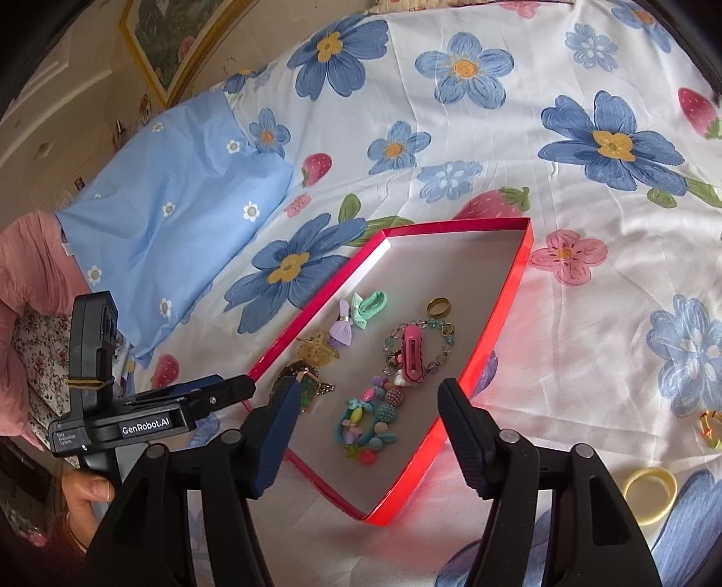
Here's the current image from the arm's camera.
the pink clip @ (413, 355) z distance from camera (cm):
21
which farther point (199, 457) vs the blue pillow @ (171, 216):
blue pillow @ (171, 216)
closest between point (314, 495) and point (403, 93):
point (314, 495)
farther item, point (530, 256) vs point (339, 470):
point (530, 256)
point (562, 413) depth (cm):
13
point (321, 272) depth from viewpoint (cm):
39
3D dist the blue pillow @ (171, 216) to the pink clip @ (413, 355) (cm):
79
